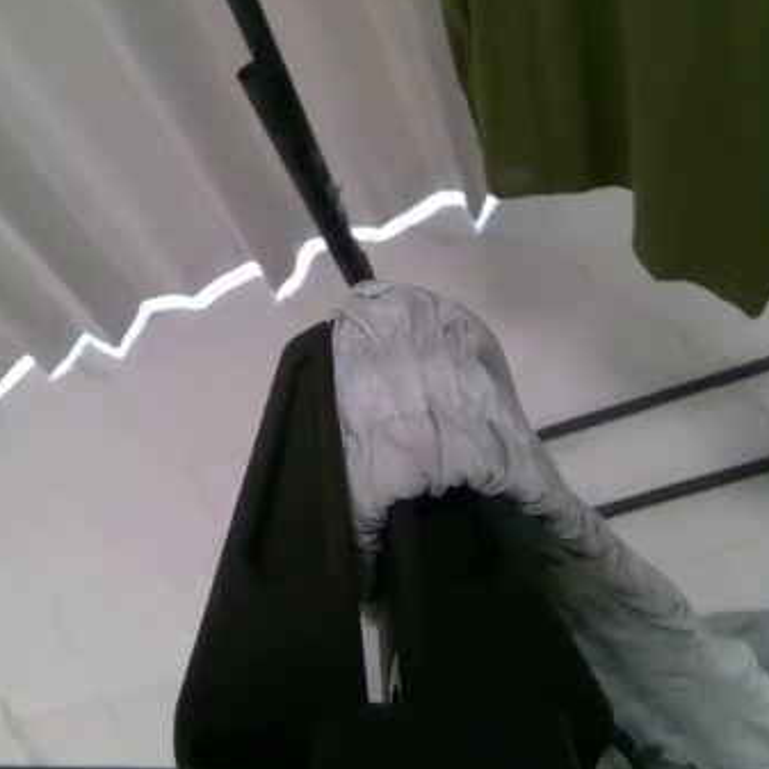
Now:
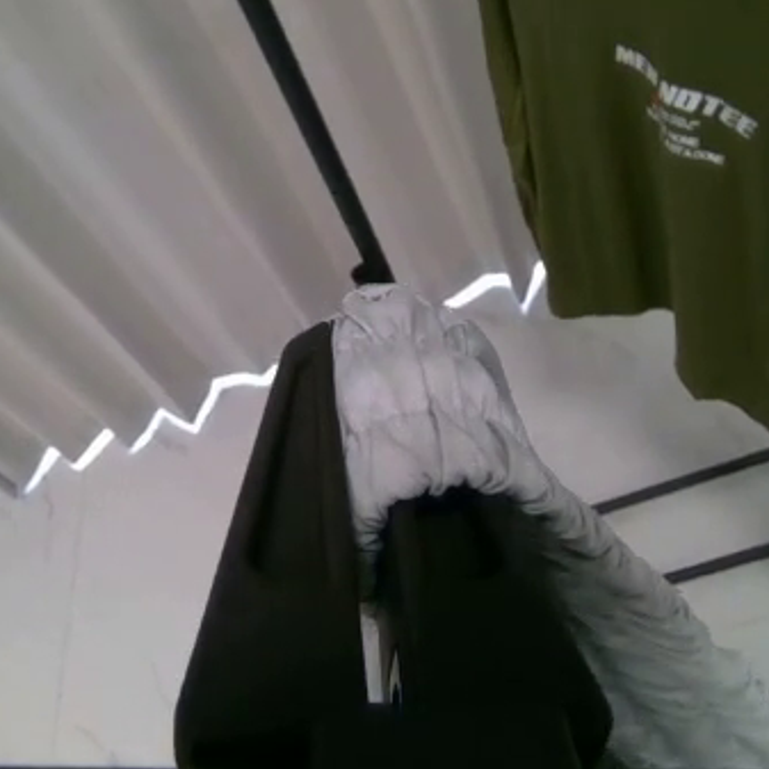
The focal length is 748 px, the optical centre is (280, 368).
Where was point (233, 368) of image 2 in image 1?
[163, 290]
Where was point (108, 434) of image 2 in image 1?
[28, 361]
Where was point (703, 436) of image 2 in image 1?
[666, 356]
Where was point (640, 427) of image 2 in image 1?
[600, 347]
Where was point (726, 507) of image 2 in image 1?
[693, 427]
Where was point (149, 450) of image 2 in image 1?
[69, 377]
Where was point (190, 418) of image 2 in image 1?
[115, 342]
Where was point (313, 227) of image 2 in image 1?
[250, 126]
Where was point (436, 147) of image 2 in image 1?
[387, 35]
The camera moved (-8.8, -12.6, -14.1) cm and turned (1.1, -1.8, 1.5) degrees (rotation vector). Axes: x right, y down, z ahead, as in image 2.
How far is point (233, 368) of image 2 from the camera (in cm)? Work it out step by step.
Match in image 1: (163, 290)
Lens distortion: small
Corrected for the turn = (163, 290) rotated by (-1.1, 1.8, -1.5) degrees = (185, 308)
Shift in y = 308 - 368 = -60 px
Pixels from centre = 308 - 368 = -60 px
Depth = (focal length * move down - pixels from centre * move ahead) / shift = (748 * (-12.6) - (-60) * (-14.1)) / (-60) = (-9424.8 - 846) / (-60) = -10270.8 / (-60) = 171.2 cm
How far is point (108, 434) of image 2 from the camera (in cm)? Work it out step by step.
Match in image 1: (28, 361)
Lens distortion: small
Corrected for the turn = (28, 361) rotated by (-1.1, 1.8, -1.5) degrees = (54, 382)
Shift in x = 54 - 108 = -54 px
Pixels from centre = 54 - 280 = -226 px
Depth = (focal length * move right - pixels from centre * move ahead) / shift = (748 * (-8.8) - (-226) * (-14.1)) / (-54) = (-6582.4 - 3186.6) / (-54) = -9769 / (-54) = 180.9 cm
